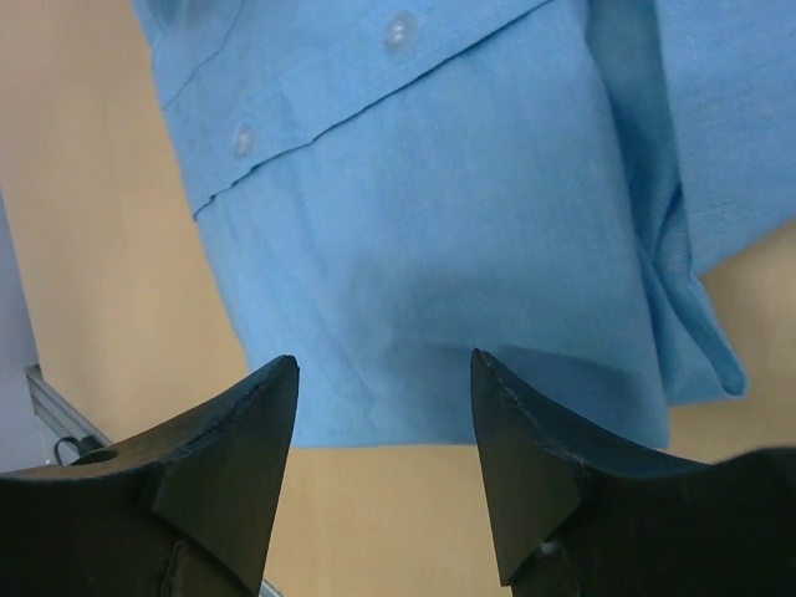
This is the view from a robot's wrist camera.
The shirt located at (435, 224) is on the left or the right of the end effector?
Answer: Right
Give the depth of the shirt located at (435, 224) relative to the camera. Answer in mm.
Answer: About 160 millimeters
